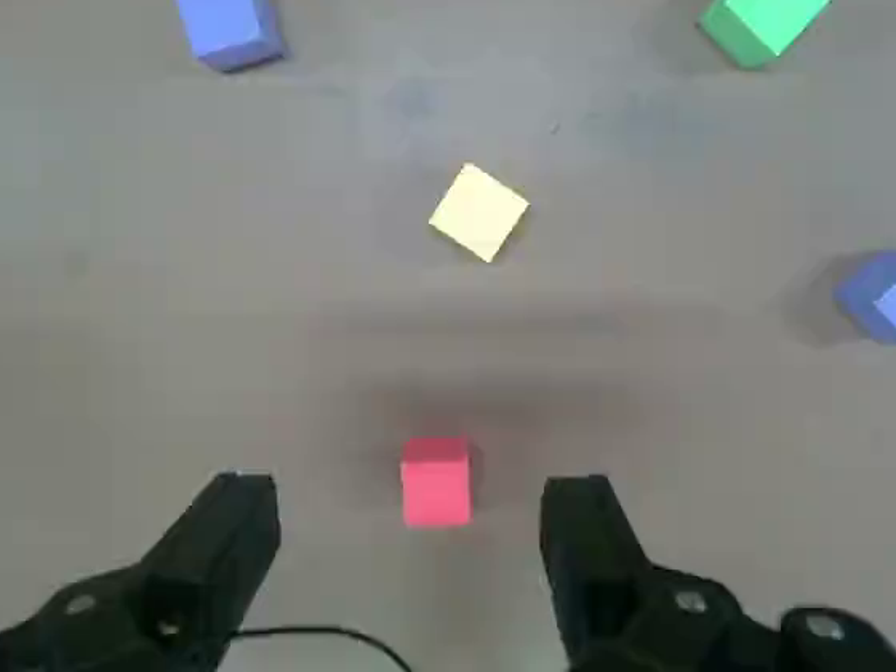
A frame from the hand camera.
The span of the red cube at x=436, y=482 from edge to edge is 6.3 cm.
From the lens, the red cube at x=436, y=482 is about 55.4 cm away.
